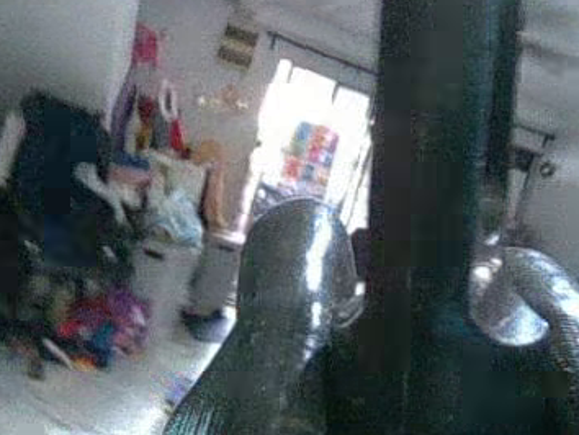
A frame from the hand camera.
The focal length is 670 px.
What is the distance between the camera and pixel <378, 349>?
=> approximately 6.1cm
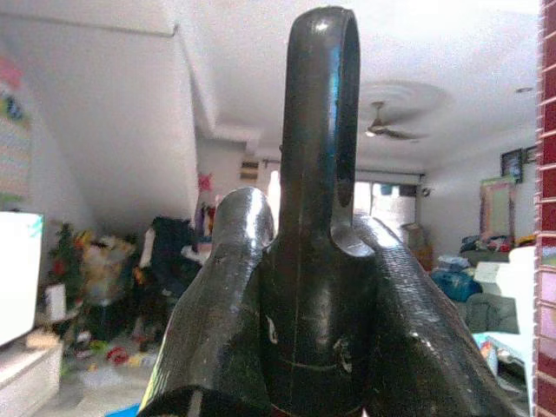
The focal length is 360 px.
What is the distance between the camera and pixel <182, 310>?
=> approximately 5.7cm
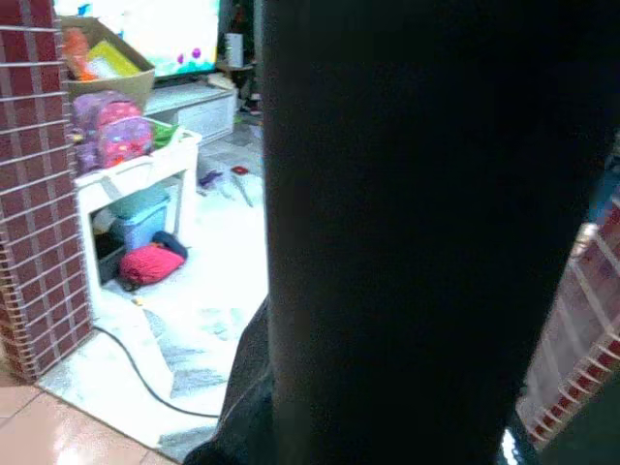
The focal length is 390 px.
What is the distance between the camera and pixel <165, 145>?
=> approximately 111.1cm
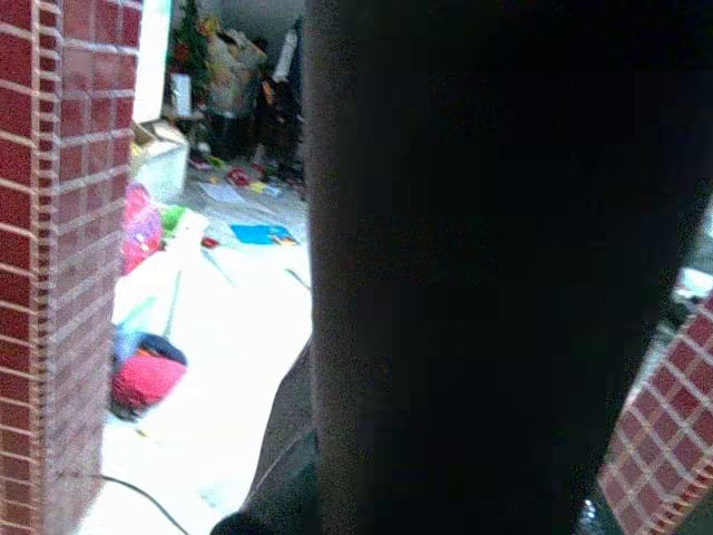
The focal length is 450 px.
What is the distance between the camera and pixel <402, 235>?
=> approximately 5.9cm
